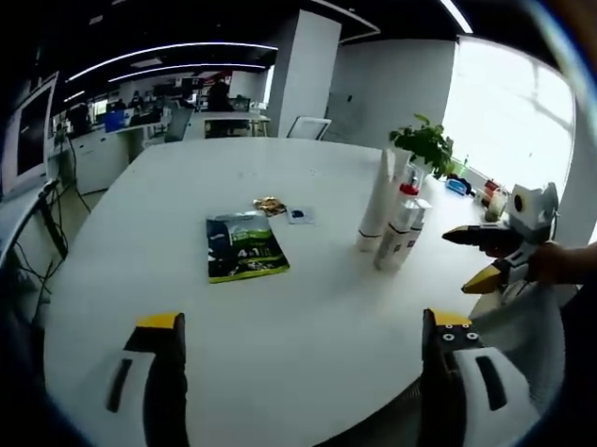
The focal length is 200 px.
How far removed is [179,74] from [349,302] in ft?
17.858

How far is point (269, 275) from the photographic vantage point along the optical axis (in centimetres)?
27.3

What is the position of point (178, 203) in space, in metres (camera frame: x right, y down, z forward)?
(-0.267, -0.045, 0.386)

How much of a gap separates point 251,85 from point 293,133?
4.653 meters

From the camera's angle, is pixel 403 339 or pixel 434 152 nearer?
pixel 403 339

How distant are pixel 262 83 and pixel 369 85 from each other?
11.060ft

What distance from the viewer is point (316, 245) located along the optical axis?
34.2 cm

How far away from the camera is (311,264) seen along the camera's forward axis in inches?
11.97

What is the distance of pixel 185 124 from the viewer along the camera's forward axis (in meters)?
1.541

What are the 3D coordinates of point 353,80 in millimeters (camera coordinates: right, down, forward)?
(928, -2468, 2702)

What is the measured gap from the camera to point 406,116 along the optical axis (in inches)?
84.60

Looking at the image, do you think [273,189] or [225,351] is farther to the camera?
[273,189]

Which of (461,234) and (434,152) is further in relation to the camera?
(434,152)

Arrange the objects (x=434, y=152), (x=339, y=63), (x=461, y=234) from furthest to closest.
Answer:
(x=339, y=63) > (x=434, y=152) > (x=461, y=234)

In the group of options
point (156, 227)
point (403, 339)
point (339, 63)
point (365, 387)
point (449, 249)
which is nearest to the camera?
point (365, 387)

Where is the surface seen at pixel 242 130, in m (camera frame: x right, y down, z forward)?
(-0.964, -1.593, 3.077)

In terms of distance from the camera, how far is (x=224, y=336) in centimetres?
18.6

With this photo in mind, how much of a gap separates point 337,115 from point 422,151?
294.1 cm

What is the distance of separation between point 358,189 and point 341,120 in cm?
316.3

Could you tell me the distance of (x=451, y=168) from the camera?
0.813 meters

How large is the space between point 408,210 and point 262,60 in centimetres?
597.8

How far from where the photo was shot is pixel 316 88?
2.494m

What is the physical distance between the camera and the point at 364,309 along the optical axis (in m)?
0.243
